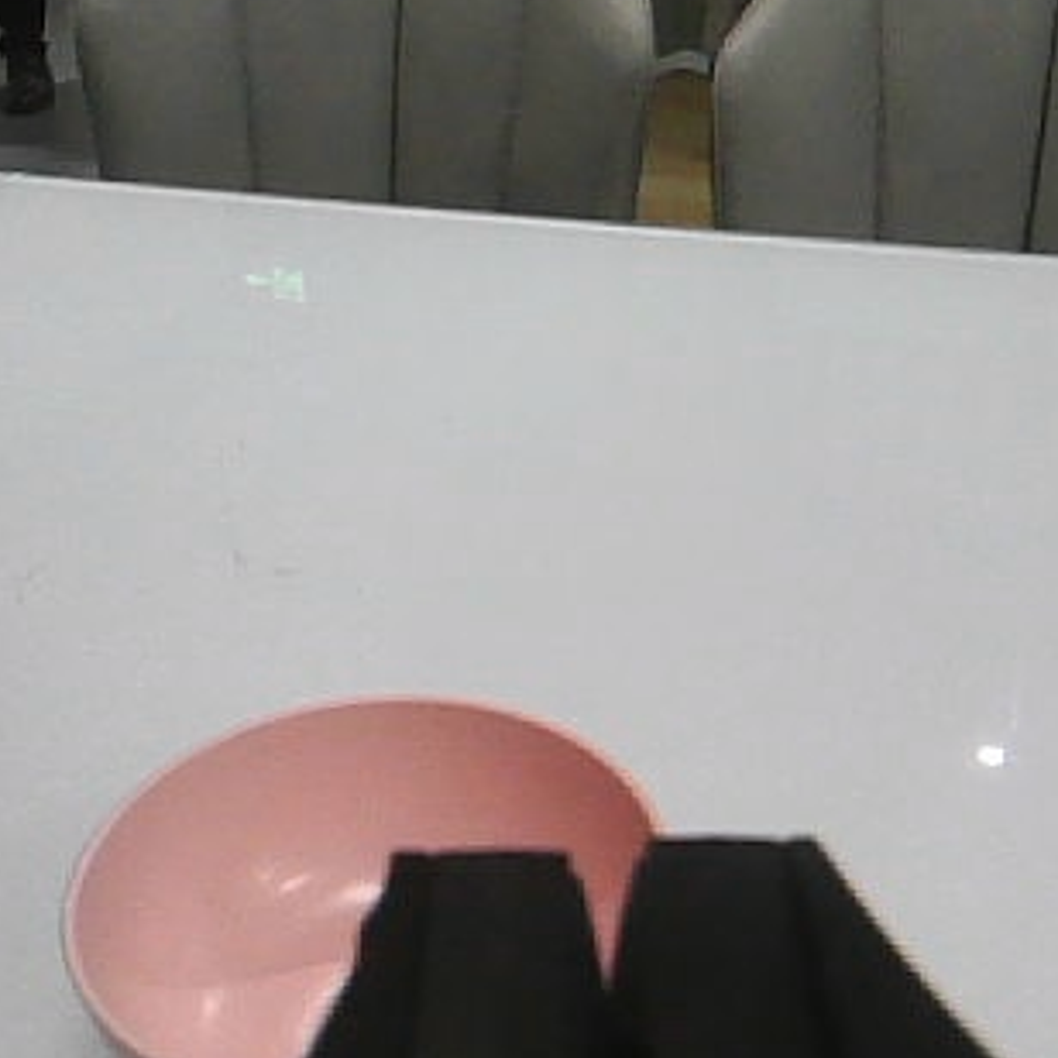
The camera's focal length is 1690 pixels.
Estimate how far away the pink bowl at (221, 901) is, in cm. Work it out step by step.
Actual size: about 12.8 cm
Opposite edges: (95, 1015), (593, 751)
Apparent size = sqrt((593 - 95)^2 + (1015 - 751)^2) = 564 px
Distance from the camera = focal length * actual size / apparent size = 1690 * 12.8 / 564 = 38.4 cm
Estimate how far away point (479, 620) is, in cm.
57.6
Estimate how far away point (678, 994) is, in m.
0.097
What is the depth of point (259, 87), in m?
1.397
